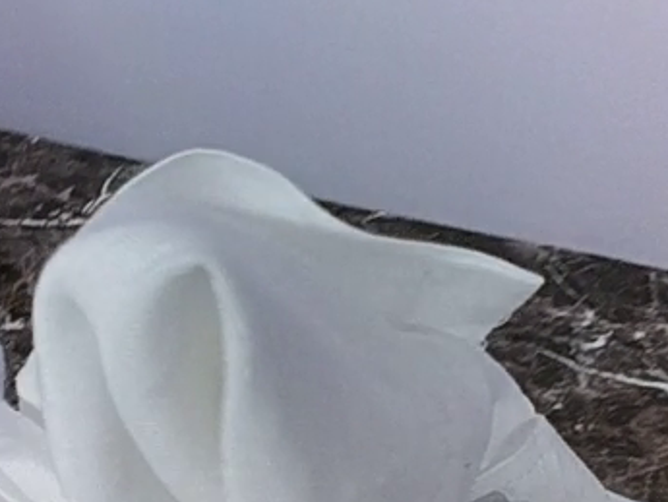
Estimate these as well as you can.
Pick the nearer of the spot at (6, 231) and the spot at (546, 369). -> spot at (546, 369)
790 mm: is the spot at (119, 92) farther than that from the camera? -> No.
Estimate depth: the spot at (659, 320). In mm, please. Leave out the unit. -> 483
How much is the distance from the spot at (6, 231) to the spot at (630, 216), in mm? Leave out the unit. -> 544
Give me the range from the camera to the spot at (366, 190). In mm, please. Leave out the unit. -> 581
